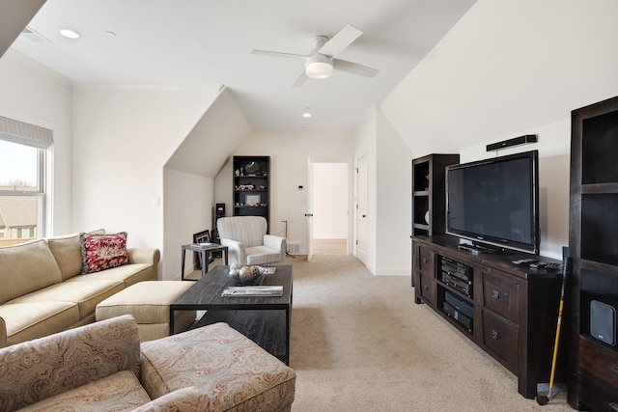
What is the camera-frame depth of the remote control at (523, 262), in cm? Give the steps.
Opposite edges: (512, 263), (537, 260)
Actual span across the view ≈ 16.9 cm
Span in pixels = √((537 - 512)² + (263 - 260)²) = 25 px
Focal length ≈ 280 px
Depth = focal length · actual span / span in pixels = 280 · 16.9 / 25 = 189.3 cm
